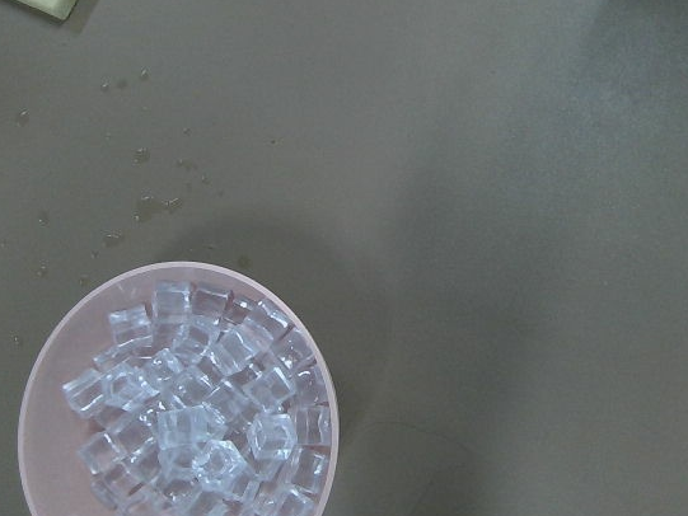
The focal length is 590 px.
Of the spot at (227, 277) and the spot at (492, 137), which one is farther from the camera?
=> The spot at (492, 137)
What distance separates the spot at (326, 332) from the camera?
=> 42.6 centimetres
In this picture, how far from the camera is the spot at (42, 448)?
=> 36.9 centimetres
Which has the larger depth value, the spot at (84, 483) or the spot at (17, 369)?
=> The spot at (17, 369)
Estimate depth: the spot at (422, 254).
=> 42.0 centimetres
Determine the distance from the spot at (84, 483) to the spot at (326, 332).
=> 18.6 centimetres
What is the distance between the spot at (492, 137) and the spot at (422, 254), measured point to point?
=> 9.8 centimetres
